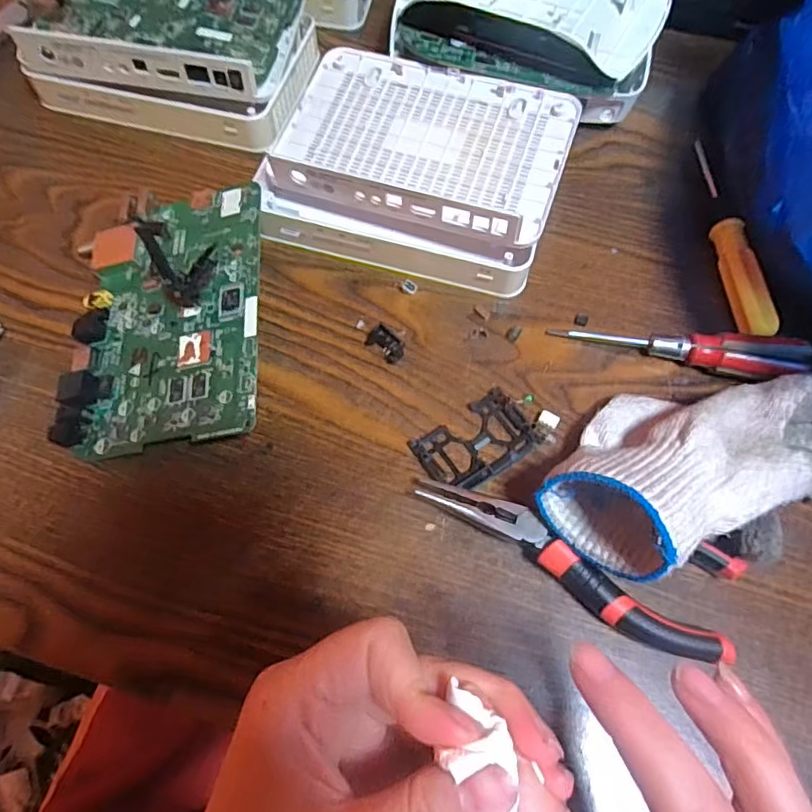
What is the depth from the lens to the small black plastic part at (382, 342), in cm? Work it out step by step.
Edges: (369, 331), (402, 358)
True size across the line of sight ≈ 2.5 cm
Size in the image = √((402 - 369)² + (358 - 331)²) = 43 px
Focal length ≈ 550 px
Depth = focal length · true size / size in the image = 550 · 2.5 / 43 = 32.0 cm
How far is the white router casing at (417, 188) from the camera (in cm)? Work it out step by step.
Edges: (275, 140), (551, 208)
True size across the line of sight ≈ 18.2 cm
Size in the image = √((551 - 275)² + (208 - 140)²) = 284 px
Depth = focal length · true size / size in the image = 550 · 18.2 / 284 = 35.2 cm
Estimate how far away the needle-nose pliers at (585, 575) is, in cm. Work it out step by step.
Edges: (435, 481), (715, 663)
True size across the line of sight ≈ 16.2 cm
Size in the image = √((715 - 435)² + (663 - 481)²) = 334 px
Depth = focal length · true size / size in the image = 550 · 16.2 / 334 = 26.7 cm
